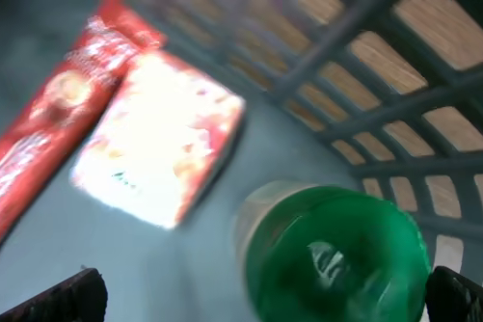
How should the jaws travel relative to themselves to get to the red sachet near (x=25, y=145) (mm)?
=> Left by 118 mm, up by 18 mm, forward by 71 mm
What is the two-direction offset between the gripper axis and the red-and-white packet near (x=160, y=135) (mm)?
=> Left by 54 mm, up by 20 mm
After going 100 mm forward, am I still short of the red-and-white packet near (x=160, y=135)? Answer yes or no.
=> No
